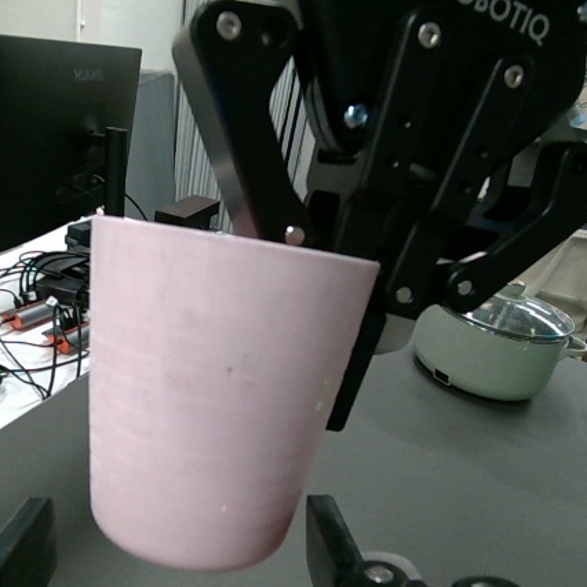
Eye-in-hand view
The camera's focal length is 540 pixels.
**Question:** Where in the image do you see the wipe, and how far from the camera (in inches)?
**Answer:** can't see any wipe

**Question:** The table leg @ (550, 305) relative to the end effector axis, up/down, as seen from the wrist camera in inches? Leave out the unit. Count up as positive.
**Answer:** can't see any table leg

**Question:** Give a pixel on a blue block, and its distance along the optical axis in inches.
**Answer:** no blue block in view

**Question:** fingers -> the cup @ (211, 401): lateral, vertical, depth in inches? Leave out the unit. Use signs: + is right and up and forward.
**Answer:** (0.4, 2.0, -1.6)

